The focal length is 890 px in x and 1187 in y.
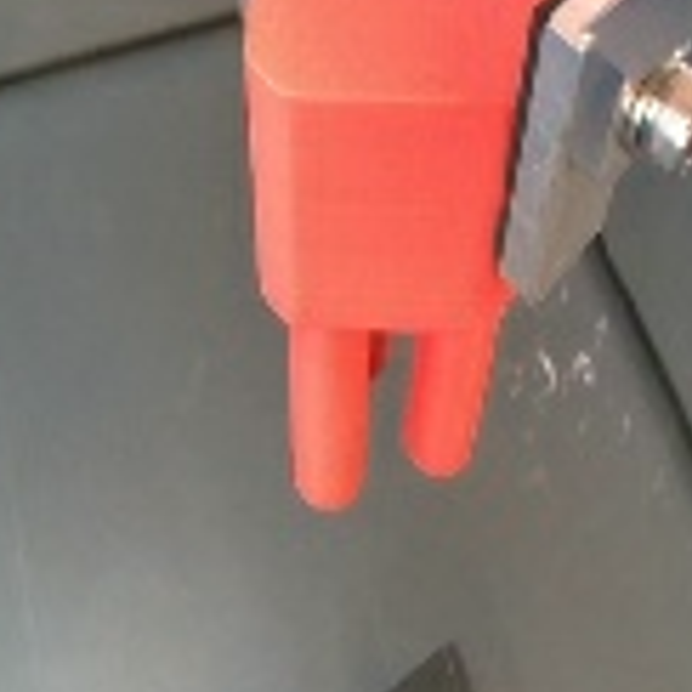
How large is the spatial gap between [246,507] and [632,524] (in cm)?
14.5

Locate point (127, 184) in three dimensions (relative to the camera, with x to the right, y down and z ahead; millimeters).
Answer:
(-95, -53, 386)

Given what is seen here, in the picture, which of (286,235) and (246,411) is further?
(246,411)

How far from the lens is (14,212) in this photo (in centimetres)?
37.7

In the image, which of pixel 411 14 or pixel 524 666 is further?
pixel 524 666

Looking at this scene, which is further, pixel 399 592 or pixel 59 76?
pixel 59 76

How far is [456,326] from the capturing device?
14.9 cm

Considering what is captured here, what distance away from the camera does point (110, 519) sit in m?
0.328

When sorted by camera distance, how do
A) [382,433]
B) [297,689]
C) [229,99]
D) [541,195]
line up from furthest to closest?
[229,99]
[382,433]
[297,689]
[541,195]

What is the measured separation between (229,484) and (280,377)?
0.128 ft

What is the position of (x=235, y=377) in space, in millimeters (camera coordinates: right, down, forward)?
(-44, 9, 352)

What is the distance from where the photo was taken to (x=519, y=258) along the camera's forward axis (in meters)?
0.127

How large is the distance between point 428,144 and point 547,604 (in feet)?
0.748

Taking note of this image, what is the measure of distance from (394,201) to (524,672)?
0.713 feet

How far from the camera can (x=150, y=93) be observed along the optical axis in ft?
1.328

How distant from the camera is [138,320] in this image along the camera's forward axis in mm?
360

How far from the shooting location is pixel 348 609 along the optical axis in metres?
0.320

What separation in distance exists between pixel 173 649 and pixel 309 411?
16.0 centimetres

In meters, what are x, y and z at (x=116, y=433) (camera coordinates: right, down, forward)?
(-0.087, 0.025, 0.341)

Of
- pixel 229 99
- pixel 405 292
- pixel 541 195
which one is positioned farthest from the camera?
pixel 229 99

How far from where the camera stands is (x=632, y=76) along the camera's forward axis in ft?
0.336

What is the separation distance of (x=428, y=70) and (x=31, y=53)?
1.064 feet

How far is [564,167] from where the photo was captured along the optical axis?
11.5 cm
